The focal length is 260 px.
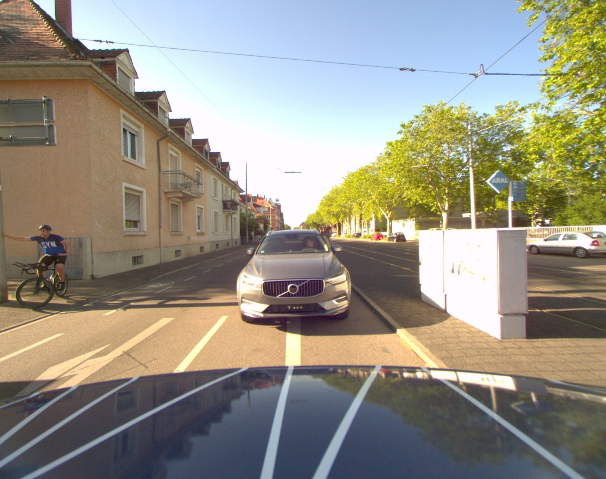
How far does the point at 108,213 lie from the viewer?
9780mm

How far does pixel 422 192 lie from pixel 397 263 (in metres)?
25.5

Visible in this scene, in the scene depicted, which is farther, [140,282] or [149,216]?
[149,216]

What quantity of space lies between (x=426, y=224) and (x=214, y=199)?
1410 inches

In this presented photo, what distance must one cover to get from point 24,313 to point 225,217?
2188 cm

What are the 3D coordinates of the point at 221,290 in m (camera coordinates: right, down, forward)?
(-2.58, 1.58, 7.93)

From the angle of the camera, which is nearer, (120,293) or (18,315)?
(18,315)

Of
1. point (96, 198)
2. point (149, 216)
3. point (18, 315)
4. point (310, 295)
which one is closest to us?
point (310, 295)

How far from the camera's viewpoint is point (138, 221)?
12053 mm

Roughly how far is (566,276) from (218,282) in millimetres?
11319

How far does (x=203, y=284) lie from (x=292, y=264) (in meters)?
5.60

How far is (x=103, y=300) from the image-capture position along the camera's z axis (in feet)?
23.1

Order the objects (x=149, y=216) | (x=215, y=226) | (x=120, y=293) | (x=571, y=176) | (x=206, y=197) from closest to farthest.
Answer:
(x=120, y=293) → (x=149, y=216) → (x=206, y=197) → (x=215, y=226) → (x=571, y=176)

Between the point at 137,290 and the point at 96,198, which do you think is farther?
the point at 96,198

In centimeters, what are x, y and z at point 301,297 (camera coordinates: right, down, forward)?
(-4, 82, 368)

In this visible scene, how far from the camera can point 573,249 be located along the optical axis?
14934 millimetres

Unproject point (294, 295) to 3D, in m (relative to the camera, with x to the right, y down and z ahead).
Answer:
(-0.15, 0.84, 3.88)

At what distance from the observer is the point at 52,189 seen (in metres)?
8.75

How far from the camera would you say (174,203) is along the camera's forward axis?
621 inches

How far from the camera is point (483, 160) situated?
29.7 meters

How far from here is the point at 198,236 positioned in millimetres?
19204

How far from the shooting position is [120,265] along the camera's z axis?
1038cm

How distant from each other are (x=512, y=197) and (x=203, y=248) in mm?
27770
